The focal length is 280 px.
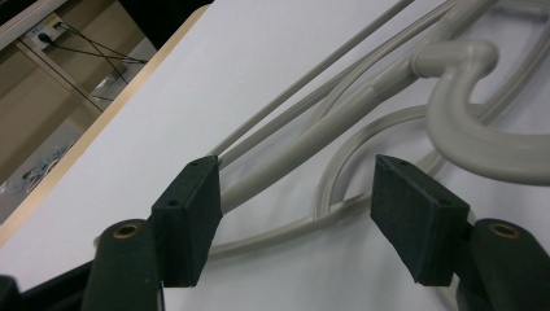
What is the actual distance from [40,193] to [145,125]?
0.601 feet

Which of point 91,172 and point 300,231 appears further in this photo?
point 91,172

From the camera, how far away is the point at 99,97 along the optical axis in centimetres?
143.6

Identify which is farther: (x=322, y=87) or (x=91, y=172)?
(x=91, y=172)

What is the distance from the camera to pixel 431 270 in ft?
0.24

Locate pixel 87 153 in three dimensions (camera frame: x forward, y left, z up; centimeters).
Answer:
(34.4, 23.0, 0.2)

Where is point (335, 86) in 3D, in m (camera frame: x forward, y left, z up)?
(0.221, -0.048, 0.054)

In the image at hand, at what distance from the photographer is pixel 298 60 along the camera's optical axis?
29.0 cm

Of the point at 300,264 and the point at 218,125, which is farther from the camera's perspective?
the point at 218,125

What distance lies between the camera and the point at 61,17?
1238mm

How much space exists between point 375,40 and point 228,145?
16.7 cm

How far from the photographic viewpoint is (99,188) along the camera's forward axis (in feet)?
0.94

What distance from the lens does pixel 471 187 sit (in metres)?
0.15

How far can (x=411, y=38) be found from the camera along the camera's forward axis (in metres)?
0.24

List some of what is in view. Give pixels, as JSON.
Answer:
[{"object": "hanger bars", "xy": [305, 139]}]

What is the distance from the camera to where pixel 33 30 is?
46.04 inches

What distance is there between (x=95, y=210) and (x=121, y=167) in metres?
0.05

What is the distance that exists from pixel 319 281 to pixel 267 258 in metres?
0.04
